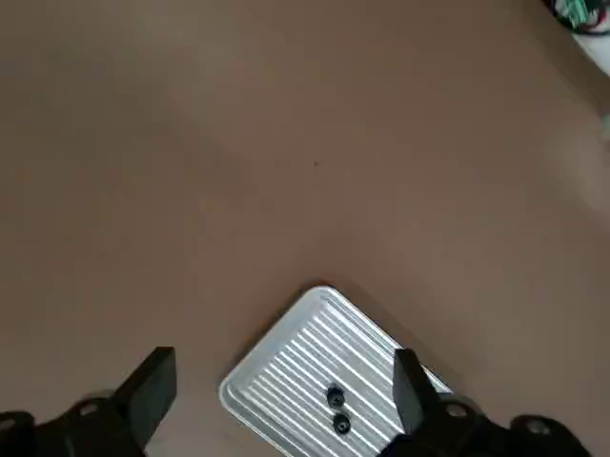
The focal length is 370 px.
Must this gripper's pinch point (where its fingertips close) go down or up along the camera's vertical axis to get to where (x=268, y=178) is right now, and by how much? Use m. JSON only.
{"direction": "up", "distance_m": 0.113}

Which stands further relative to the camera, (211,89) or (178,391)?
(178,391)

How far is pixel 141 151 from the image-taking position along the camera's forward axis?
0.410 metres

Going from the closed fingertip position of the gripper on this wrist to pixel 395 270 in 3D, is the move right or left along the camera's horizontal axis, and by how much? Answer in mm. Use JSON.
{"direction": "right", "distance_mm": 113}

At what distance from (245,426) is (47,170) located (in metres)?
0.382

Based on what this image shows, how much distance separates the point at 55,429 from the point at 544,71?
51.3 cm

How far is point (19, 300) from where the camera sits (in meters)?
0.430

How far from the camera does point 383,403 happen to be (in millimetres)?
459

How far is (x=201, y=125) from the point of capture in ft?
1.339

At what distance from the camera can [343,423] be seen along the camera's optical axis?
0.448 m

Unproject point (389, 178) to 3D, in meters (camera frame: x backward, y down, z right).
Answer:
(-0.423, -0.063, 0.095)

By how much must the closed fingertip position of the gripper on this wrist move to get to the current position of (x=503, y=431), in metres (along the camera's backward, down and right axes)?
(0.061, 0.001, 0.060)

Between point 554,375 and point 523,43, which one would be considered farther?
point 554,375

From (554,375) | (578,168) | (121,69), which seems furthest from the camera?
(554,375)

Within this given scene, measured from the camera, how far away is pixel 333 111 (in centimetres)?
41.0

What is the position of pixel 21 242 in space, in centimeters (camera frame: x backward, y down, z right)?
(-42.0, 1.0, -32.7)

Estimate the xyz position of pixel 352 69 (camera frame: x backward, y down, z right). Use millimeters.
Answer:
(-404, -181, 50)

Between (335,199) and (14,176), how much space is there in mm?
361

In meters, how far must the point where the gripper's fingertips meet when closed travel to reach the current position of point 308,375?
0.319

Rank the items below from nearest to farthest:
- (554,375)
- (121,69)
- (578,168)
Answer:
(121,69) → (578,168) → (554,375)

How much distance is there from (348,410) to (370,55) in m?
0.420

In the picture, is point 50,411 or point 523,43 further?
point 50,411

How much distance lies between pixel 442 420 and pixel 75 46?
48.0 cm

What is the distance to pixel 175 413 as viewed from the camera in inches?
18.00

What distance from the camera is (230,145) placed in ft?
1.352

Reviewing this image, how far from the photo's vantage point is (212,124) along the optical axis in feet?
1.339

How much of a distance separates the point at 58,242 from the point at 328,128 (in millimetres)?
335
